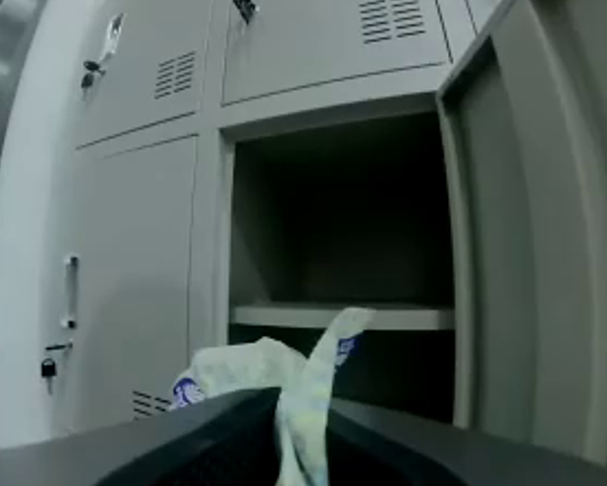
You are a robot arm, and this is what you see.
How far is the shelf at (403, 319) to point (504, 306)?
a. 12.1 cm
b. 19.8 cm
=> a. 12.1 cm
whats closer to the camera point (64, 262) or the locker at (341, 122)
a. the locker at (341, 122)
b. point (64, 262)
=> a. the locker at (341, 122)
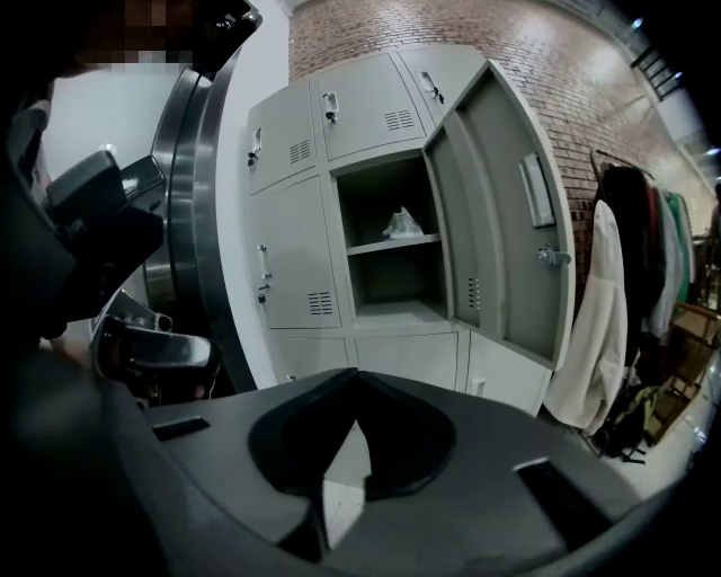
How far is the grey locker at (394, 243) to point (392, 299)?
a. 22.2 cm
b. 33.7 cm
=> b. 33.7 cm
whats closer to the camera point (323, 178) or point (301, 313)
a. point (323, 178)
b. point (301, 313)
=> a. point (323, 178)
